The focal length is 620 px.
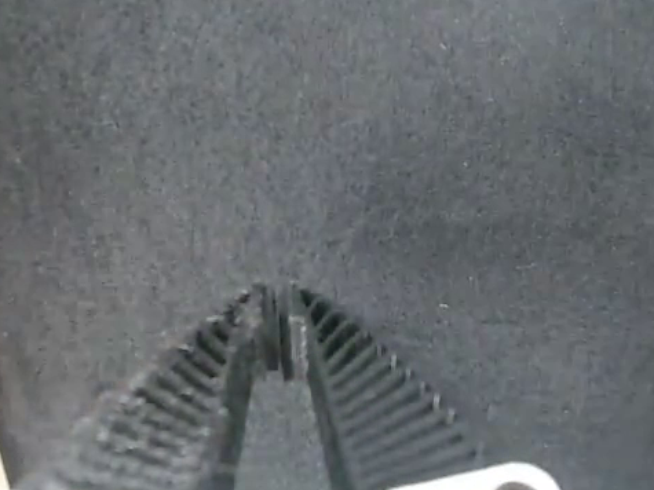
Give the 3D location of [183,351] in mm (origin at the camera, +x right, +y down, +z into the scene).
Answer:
(-24, 18, 104)

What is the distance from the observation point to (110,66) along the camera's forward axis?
0.470 feet

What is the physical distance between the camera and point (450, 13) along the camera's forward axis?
0.461 ft

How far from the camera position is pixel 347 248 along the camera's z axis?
0.149 meters

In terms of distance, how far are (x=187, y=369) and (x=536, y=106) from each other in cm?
9.8

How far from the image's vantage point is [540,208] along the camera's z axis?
0.147 metres

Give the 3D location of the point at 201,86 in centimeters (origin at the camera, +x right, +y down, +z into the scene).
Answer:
(-2.9, -3.7, 14.4)

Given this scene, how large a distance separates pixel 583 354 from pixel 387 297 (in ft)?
0.161

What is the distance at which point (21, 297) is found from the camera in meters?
0.152

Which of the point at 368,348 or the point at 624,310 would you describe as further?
the point at 624,310

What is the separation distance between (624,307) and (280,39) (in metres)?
0.103

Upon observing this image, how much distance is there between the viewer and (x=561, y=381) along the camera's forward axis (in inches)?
6.07

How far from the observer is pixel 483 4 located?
14.0 cm

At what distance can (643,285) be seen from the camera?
0.493ft

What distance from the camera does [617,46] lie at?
0.464 feet

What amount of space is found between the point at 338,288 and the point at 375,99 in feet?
0.149

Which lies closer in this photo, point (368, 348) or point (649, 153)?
point (368, 348)

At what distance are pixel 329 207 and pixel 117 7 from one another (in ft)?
0.219

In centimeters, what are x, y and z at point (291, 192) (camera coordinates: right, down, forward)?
(-0.8, -1.3, 14.7)

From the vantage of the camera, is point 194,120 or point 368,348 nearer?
point 368,348

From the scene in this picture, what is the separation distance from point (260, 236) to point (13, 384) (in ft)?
0.235
